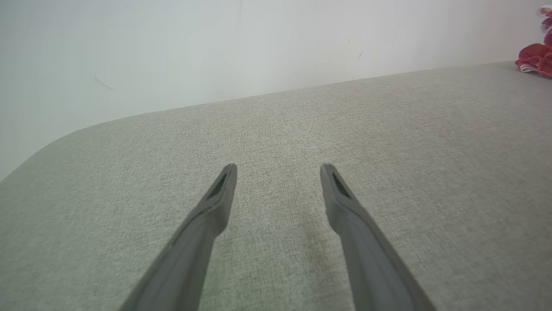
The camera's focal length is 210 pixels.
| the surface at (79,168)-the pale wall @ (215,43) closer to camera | surface at (79,168) |
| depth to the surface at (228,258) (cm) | 11.3 |
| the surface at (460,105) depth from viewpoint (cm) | 21.4 |
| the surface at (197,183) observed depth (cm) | 15.9 |
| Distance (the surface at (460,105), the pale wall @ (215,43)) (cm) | 40.0 |
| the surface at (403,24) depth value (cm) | 44.9 |
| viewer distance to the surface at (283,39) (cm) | 42.5 |
